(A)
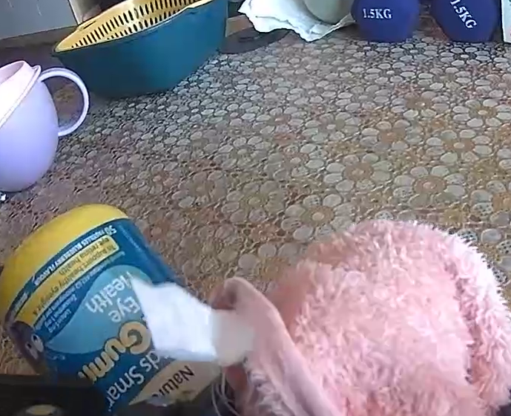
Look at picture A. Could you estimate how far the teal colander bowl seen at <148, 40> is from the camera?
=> Approximately 18.6 in.
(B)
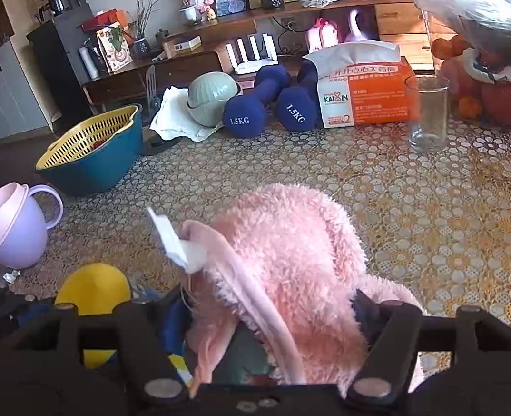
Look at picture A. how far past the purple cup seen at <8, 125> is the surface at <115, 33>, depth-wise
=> by 7.8 in
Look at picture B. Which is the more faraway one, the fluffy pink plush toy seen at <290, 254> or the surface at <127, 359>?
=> The fluffy pink plush toy seen at <290, 254> is more distant.
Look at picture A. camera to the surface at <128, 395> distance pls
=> 6.2 in.
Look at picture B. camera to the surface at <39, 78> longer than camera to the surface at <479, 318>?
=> yep
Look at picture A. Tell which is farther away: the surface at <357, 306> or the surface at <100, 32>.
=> Looks like the surface at <100, 32>.
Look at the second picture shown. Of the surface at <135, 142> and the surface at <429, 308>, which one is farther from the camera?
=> The surface at <135, 142>, by depth.
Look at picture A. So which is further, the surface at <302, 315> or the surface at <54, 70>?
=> The farther one is the surface at <54, 70>.
